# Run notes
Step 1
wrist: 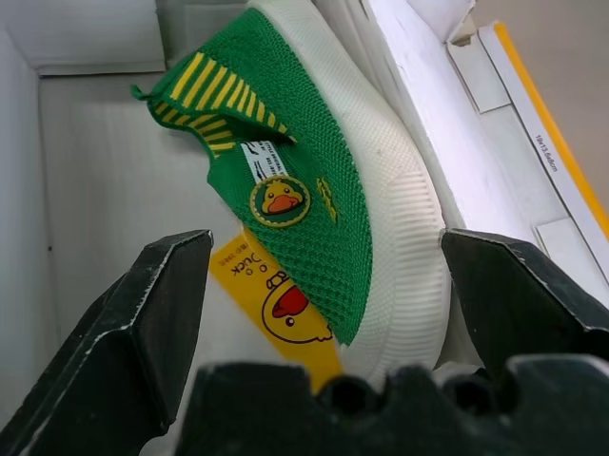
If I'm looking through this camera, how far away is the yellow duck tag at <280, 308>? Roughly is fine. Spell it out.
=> fourteen centimetres
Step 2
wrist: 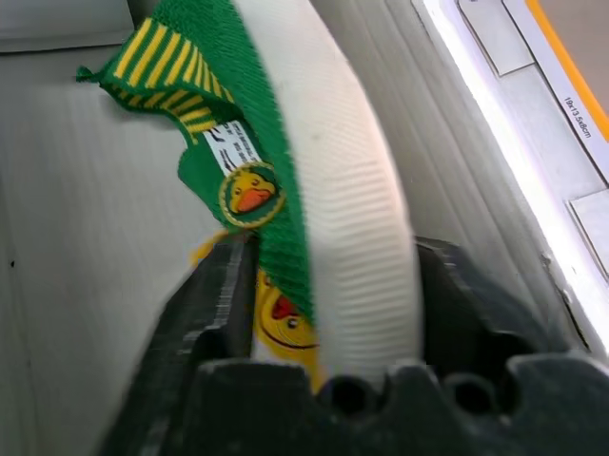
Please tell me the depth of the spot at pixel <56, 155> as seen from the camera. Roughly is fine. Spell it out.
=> fifteen centimetres
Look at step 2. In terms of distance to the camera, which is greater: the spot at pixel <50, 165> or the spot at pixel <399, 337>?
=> the spot at pixel <50, 165>
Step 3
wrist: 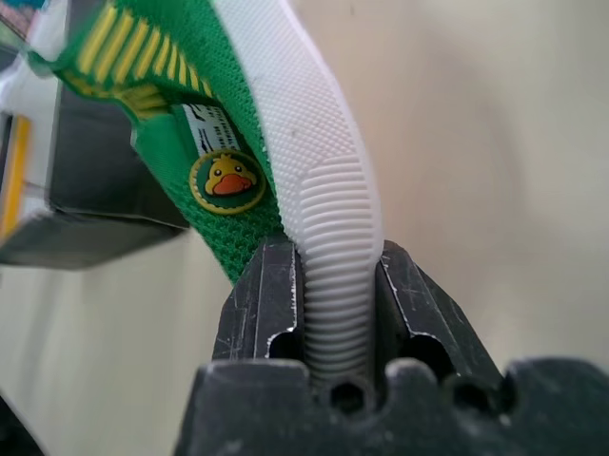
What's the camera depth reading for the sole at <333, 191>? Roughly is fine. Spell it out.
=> eight centimetres
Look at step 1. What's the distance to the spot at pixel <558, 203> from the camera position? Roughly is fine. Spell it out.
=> eighteen centimetres
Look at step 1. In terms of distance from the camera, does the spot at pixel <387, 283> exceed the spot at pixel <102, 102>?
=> no
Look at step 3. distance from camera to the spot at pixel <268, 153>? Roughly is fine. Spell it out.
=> nine centimetres
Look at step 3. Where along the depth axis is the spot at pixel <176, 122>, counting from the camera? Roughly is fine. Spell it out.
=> twelve centimetres
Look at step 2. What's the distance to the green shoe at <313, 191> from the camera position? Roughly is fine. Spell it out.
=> seven centimetres
